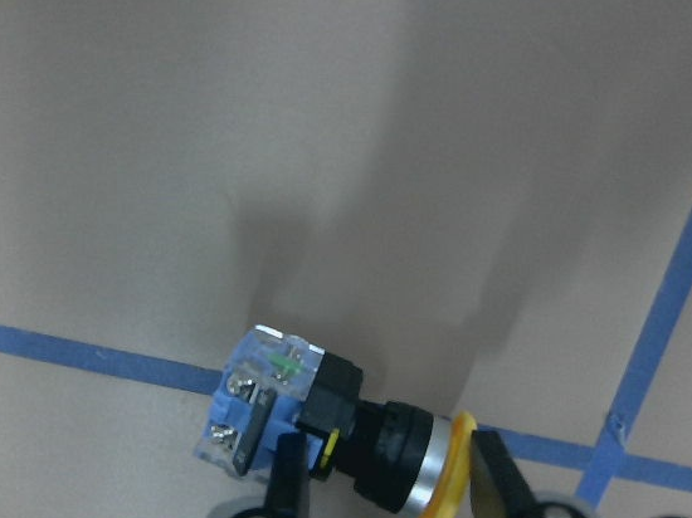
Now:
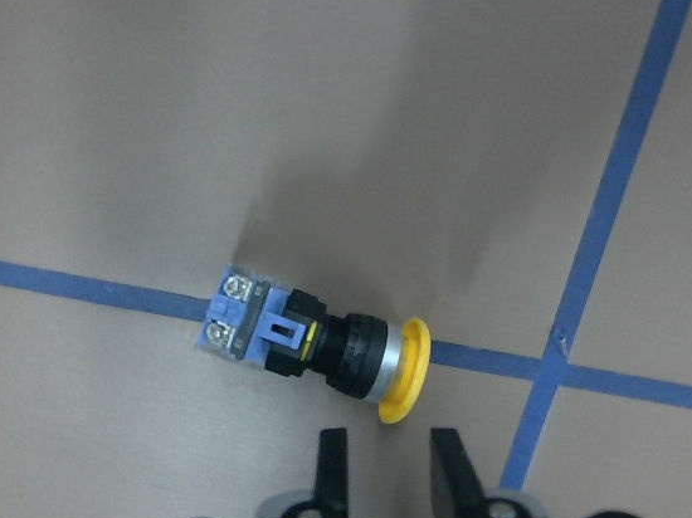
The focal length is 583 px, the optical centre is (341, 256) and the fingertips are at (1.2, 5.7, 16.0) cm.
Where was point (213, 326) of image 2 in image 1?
[215, 426]
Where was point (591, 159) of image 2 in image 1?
[666, 221]
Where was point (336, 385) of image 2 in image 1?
[365, 492]
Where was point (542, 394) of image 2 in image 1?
[593, 485]
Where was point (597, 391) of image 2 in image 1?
[654, 484]
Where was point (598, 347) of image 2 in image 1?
[659, 436]
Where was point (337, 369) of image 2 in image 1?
[365, 469]
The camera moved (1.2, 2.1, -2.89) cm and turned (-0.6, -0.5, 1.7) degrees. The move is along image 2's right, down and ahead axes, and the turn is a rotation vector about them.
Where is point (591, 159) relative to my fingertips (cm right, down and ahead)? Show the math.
Match in image 1: (666, 221)
Lens distortion: small
With the camera's turn undone = (666, 221) rotated by (0.6, 0.5, -1.7) degrees = (672, 205)
Disparity in x = 672 - 591 = 81 px
Pixels from centre = 672 - 341 = 331 px
Depth = (focal length * move right - pixels from centre * move ahead) / disparity = (583 * 1.2 - 331 * (-2.89)) / 81 = (699.6 - (-956.59)) / 81 = 1656.19 / 81 = 20.4 cm
Right of the camera = (x - centre x) * depth / focal length = (591 - 341) * 20.4 / 583 = 8.7 cm
Down from the camera = (y - centre y) * depth / focal length = (159 - 256) * 20.4 / 583 = -3.4 cm
From the fingertips = (right, down, depth) - fingertips = (8.7, -3.4, 20.4) - (1.2, 5.7, 16.0) = (7.5, -9.1, 4.4) cm
Would the fingertips close on that exact spot? no
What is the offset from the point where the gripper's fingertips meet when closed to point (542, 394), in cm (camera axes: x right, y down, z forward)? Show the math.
Match in image 1: (593, 485)
Lens distortion: small
With the camera's turn undone = (593, 485) rotated by (0.6, 0.5, -1.7) degrees = (605, 471)
Disparity in y = 471 - 394 = 77 px
Pixels from centre = 471 - 256 = 215 px
Depth = (focal length * move down - pixels from centre * move ahead) / disparity = (583 * 2.1 - 215 * (-2.89)) / 77 = (1224.3 - (-621.35)) / 77 = 1845.65 / 77 = 24.0 cm
Right of the camera = (x - centre x) * depth / focal length = (542 - 341) * 24.0 / 583 = 8.3 cm
Down from the camera = (y - centre y) * depth / focal length = (394 - 256) * 24.0 / 583 = 5.7 cm
From the fingertips = (right, down, depth) - fingertips = (8.3, 5.7, 24.0) - (1.2, 5.7, 16.0) = (7.1, 0.0, 8.0) cm
Would the fingertips close on that exact spot? no
